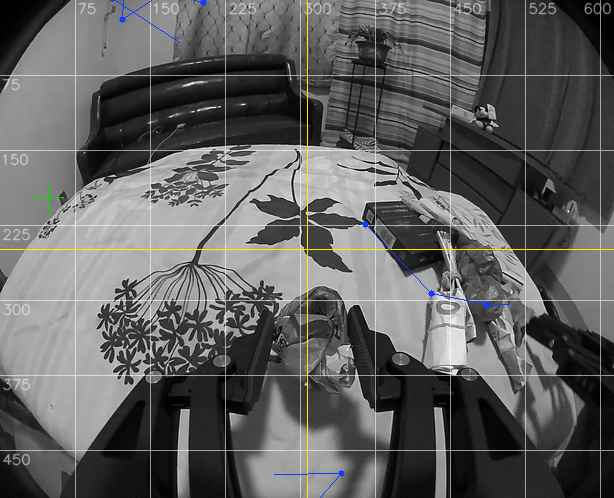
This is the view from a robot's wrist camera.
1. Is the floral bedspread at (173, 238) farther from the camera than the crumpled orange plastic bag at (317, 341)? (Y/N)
Y
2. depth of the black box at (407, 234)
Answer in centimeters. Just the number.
22.2
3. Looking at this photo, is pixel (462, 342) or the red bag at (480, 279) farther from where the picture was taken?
red bag at (480, 279)
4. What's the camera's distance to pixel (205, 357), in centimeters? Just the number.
13.5
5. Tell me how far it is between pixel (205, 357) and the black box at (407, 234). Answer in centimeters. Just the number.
20.8
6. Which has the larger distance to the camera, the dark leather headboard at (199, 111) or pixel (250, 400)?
dark leather headboard at (199, 111)
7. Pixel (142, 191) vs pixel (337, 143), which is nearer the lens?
pixel (142, 191)
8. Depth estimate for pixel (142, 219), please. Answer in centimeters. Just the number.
23.6
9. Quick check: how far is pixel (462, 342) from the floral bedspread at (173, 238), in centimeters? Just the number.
27.6
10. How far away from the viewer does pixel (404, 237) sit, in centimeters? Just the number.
21.8
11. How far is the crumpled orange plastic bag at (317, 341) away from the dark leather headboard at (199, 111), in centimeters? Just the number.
206.7
